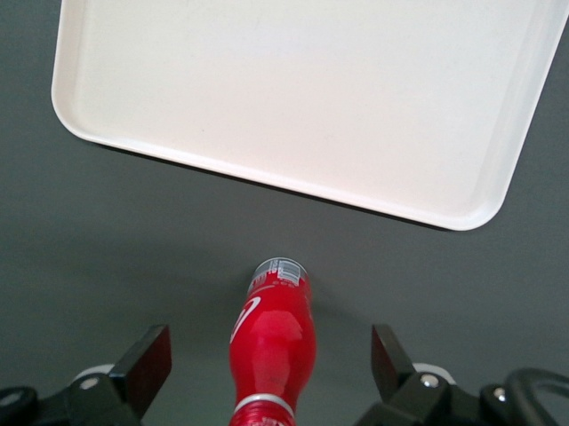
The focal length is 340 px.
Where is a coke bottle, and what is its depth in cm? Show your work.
Location: (271, 342)
Edges: (230, 341), (316, 341)
Apparent size = 316 − 230 = 86 px
Real size ≈ 5.1 cm
Depth = focal length × real size / apparent size = 340 × 5.1 / 86 = 20.2 cm
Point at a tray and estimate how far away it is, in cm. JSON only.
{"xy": [293, 98], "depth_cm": 28.0}
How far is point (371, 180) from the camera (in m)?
0.29
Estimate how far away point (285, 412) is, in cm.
14.6
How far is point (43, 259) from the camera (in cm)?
30.5
